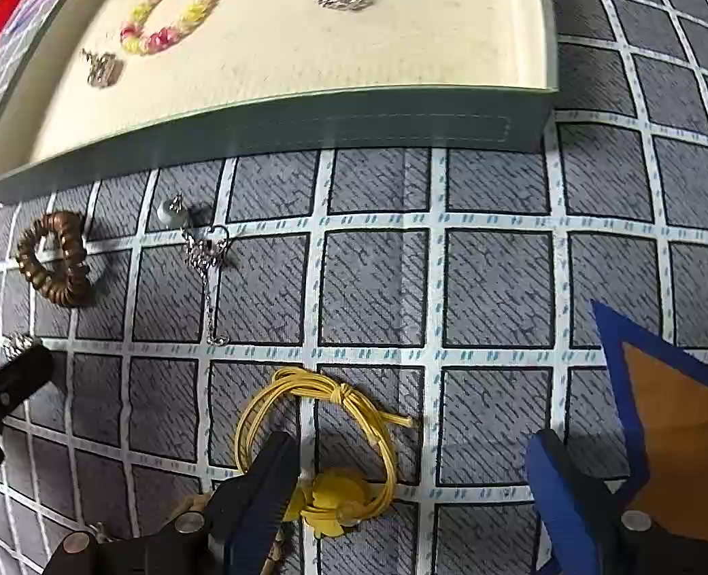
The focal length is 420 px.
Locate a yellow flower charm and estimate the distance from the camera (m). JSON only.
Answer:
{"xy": [336, 499], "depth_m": 0.110}

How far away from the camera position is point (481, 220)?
0.123 meters

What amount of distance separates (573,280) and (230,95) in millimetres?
143

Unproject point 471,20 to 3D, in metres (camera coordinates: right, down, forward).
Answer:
(0.042, -0.107, 0.137)

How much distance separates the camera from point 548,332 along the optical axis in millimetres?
112

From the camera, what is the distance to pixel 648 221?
0.364 ft

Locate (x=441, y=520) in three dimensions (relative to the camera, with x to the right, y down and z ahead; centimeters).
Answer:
(2.4, 6.9, 10.8)

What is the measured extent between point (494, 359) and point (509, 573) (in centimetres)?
6.8

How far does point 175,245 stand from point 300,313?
2.25 inches

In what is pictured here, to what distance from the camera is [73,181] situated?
0.517 ft

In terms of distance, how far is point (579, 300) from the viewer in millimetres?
112

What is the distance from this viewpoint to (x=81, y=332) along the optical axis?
0.150m

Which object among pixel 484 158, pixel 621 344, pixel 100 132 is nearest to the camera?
pixel 621 344

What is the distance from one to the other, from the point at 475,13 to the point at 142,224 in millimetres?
155

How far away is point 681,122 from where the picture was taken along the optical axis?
114 millimetres

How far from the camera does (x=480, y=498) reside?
0.107m

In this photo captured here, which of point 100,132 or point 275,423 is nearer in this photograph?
point 275,423

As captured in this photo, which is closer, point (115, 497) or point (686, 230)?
point (686, 230)
